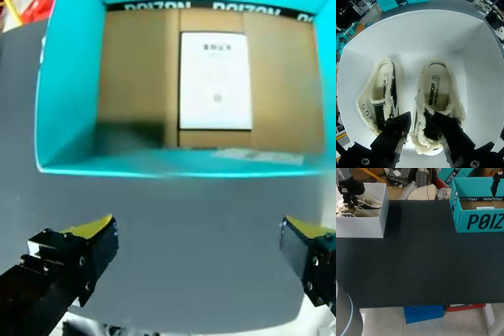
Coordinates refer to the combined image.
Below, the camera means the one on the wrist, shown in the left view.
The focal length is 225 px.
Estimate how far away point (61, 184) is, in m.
0.346
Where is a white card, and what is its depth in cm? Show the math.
Location: (213, 81)
Opposite edges: (179, 80), (249, 81)
Span in pixels = sqrt((249 - 179)^2 + (81 - 80)^2) = 70 px
Physical span: about 11.1 cm
Distance from the camera = focal length * physical span / span in pixels = 225 * 11.1 / 70 = 35.7 cm
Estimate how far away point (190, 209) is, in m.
0.349
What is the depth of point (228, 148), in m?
0.347
